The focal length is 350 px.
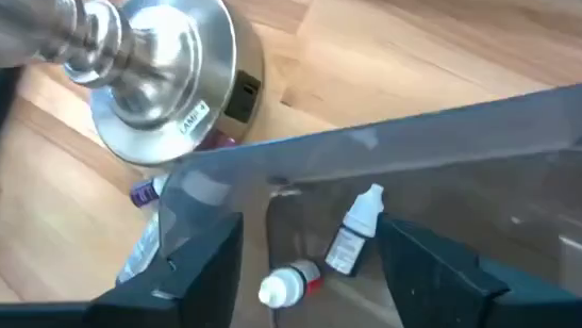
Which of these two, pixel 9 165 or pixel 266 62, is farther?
pixel 9 165

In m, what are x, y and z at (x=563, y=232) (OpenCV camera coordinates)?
(0.119, 0.030, 0.151)

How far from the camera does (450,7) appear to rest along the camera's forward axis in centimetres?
17.8

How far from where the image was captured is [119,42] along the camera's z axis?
174 millimetres

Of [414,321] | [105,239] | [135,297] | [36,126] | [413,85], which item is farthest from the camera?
[36,126]

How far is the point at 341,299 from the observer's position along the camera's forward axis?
189 millimetres

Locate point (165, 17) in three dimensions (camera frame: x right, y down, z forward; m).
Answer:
(-0.072, -0.083, 0.197)

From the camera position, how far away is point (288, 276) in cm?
16.9

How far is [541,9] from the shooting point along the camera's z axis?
0.162 meters

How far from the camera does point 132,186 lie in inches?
10.23

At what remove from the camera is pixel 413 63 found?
18.4 cm

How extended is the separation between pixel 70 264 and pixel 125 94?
17.1cm

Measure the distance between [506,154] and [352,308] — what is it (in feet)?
0.357

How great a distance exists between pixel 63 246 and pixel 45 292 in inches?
1.81

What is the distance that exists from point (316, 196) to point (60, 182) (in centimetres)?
23.6

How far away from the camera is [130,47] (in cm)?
18.1

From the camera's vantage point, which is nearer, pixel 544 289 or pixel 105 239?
pixel 544 289

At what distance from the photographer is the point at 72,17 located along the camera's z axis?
0.156 meters

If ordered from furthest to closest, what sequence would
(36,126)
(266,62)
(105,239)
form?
(36,126) → (105,239) → (266,62)

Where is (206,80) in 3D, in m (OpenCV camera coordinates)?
(-0.047, -0.046, 0.192)

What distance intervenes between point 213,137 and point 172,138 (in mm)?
25

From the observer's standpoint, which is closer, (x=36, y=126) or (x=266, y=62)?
(x=266, y=62)
